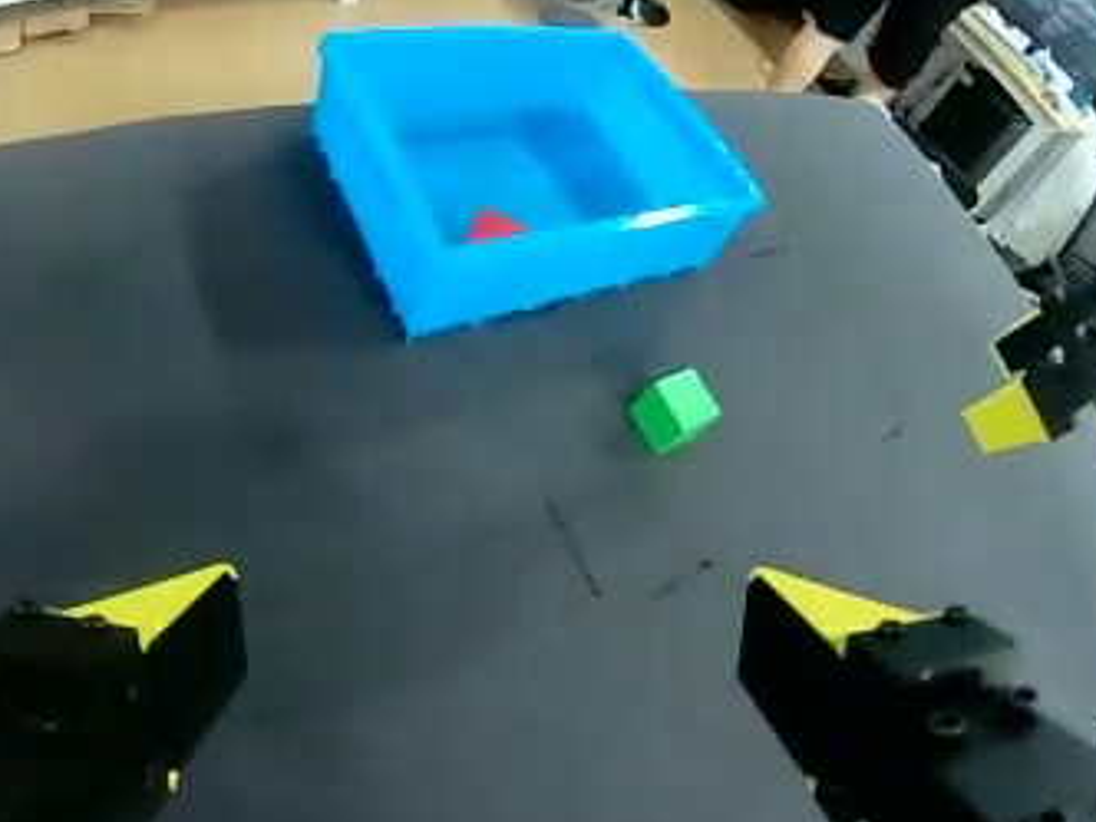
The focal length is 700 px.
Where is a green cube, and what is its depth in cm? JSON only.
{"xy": [675, 407], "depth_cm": 33.5}
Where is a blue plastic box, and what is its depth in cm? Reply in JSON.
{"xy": [559, 130], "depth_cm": 47.4}
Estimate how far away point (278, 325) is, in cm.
32.6
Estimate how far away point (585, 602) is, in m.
0.292
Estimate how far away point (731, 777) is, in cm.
25.8
